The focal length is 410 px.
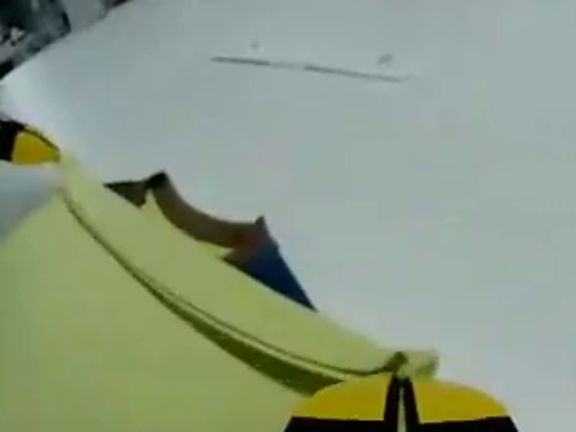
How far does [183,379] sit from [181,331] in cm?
2.7

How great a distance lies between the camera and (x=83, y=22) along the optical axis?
213.83 inches

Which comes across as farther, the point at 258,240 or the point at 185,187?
the point at 185,187

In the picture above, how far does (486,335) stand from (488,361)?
13 mm

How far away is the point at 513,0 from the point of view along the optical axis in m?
0.43

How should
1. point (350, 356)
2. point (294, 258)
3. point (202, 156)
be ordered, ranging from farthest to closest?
1. point (202, 156)
2. point (294, 258)
3. point (350, 356)

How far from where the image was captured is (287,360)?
0.540 ft

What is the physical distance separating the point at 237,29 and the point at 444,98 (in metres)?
0.42

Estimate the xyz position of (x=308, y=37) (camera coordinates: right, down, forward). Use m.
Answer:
(0.016, -0.219, 0.471)

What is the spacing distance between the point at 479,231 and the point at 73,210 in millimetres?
307

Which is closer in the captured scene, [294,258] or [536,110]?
[294,258]

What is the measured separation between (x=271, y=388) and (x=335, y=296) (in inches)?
2.11

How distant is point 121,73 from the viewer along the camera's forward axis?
2.037 feet

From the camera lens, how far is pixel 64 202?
0.33 metres

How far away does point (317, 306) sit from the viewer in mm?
186

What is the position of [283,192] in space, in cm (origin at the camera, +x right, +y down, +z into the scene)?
(-0.3, -1.4, 25.6)

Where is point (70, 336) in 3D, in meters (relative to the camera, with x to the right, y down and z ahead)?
(-0.136, 0.070, 0.213)

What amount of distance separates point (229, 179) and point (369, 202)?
0.349 feet

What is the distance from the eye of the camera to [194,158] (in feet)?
1.06

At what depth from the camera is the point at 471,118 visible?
0.26 m

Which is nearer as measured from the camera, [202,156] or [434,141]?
[434,141]

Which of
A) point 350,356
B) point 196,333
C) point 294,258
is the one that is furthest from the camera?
point 294,258

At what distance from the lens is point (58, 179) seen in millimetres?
392
